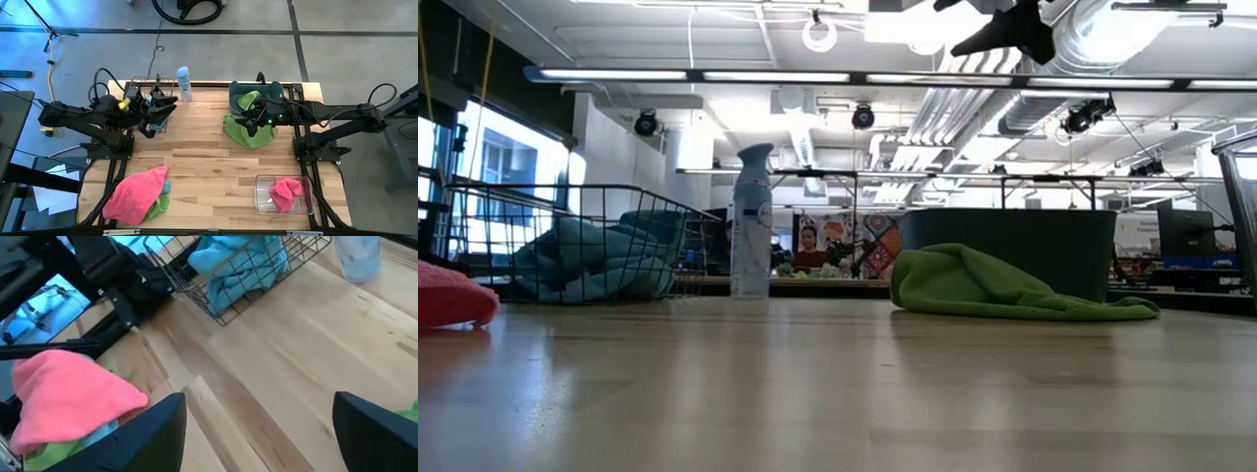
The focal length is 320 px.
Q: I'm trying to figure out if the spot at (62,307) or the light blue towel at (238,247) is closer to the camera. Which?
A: The light blue towel at (238,247)
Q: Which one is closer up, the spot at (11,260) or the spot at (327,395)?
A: The spot at (327,395)
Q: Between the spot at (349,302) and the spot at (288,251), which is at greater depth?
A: The spot at (288,251)
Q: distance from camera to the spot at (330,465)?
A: About 35.0cm
